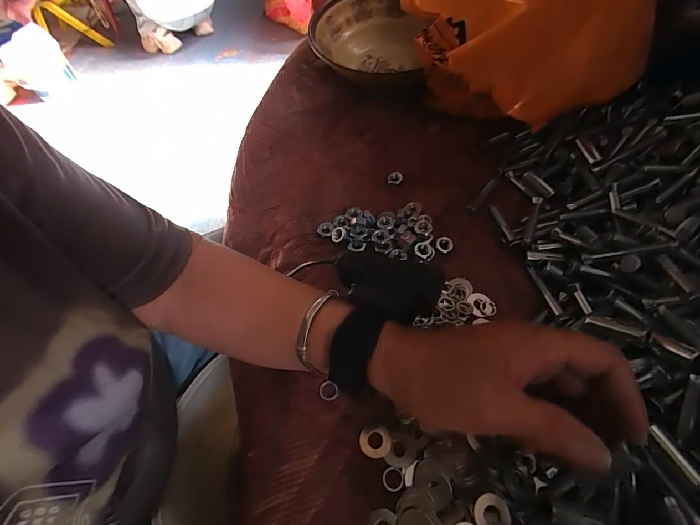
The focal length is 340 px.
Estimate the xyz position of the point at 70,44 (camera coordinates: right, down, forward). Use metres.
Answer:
(-1.404, -1.098, 1.724)

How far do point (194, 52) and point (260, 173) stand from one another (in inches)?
64.84

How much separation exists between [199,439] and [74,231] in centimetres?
32.4

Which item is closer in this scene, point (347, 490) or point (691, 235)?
point (347, 490)

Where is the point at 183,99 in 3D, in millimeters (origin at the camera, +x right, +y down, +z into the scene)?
(-832, -815, 1715)

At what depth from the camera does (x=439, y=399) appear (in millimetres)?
177

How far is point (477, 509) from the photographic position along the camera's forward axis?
0.202 metres

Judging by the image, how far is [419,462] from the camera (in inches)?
8.88

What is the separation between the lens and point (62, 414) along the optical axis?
194mm

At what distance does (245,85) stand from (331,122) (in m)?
1.457

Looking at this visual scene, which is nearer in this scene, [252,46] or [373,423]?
[373,423]

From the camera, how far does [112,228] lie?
8.78 inches

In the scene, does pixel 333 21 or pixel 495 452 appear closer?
pixel 495 452

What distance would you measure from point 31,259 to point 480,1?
0.362m

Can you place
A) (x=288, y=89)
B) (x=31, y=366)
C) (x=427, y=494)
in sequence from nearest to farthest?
(x=31, y=366) < (x=427, y=494) < (x=288, y=89)

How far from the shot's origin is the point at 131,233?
234 millimetres

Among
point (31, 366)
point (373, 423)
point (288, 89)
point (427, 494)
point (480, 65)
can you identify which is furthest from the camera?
point (288, 89)

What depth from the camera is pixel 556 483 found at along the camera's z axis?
21.4cm

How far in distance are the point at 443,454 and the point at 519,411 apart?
0.083 m

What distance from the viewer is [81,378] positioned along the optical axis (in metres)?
0.210

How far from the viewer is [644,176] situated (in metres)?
0.285

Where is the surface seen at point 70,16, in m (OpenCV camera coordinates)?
(-1.347, -1.186, 1.654)

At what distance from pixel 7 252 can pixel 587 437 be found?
293 millimetres
